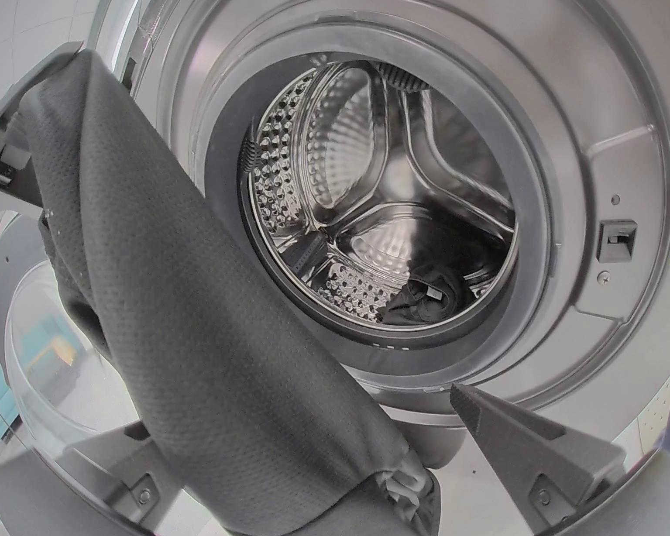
Determine whether the spot at pixel (386, 222) is positioned farther from the camera than the spot at pixel (437, 334). (Y/N) Y.
Camera distance of the spot at pixel (329, 330)? Roughly 30.6 cm from the viewpoint.
Compare the spot at pixel (376, 124) with the spot at pixel (434, 77): which one is closer to the camera? The spot at pixel (434, 77) sits closer.
Looking at this photo, would you say the spot at pixel (320, 256) is nearer to the camera than the spot at pixel (255, 204)? (Y/N) N.
